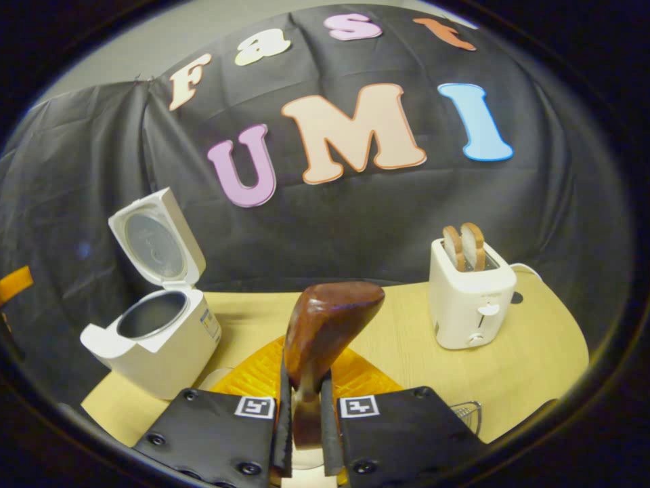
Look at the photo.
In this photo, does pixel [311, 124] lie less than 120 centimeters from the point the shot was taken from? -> Yes
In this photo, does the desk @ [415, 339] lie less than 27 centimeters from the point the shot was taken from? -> No
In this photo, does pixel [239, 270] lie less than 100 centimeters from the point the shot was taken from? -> Yes
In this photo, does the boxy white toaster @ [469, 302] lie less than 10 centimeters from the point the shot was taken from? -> No
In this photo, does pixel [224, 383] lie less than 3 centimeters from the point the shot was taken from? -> No
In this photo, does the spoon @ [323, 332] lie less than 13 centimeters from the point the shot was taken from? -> Yes
